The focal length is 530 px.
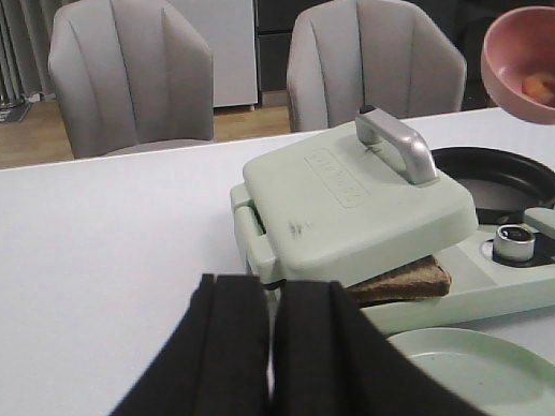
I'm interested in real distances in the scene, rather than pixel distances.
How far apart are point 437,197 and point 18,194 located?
23.91 inches

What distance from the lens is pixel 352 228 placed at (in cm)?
42.4

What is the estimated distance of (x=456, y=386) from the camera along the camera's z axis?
1.387 feet

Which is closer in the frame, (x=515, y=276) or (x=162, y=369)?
(x=162, y=369)

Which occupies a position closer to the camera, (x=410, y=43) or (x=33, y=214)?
(x=33, y=214)

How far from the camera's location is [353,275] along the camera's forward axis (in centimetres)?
41.2

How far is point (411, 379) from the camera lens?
0.247ft

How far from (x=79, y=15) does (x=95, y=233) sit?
112.4cm

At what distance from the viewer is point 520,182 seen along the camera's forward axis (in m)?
0.614

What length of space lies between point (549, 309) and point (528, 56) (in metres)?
0.252

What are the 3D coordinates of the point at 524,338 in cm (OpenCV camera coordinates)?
(21.9, 11.5, 47.4)

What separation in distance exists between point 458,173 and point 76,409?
48.7cm

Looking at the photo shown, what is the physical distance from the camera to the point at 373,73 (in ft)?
4.680

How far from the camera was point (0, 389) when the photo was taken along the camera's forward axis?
1.453ft

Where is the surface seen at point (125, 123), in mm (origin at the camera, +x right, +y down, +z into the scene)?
(-490, -271, 1690)

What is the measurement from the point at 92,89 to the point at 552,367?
1483mm

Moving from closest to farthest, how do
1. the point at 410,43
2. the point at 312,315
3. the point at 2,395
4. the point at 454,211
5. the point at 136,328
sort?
the point at 312,315 → the point at 454,211 → the point at 2,395 → the point at 136,328 → the point at 410,43

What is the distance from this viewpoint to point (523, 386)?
1.370ft

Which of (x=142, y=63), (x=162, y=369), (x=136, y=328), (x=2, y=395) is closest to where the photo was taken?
(x=162, y=369)

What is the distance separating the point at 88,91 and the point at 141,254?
43.59 inches

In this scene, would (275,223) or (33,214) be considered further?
(33,214)

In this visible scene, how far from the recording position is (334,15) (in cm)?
138.3

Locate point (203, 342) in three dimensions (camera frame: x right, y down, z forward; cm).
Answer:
(-1.2, 2.2, 8.9)
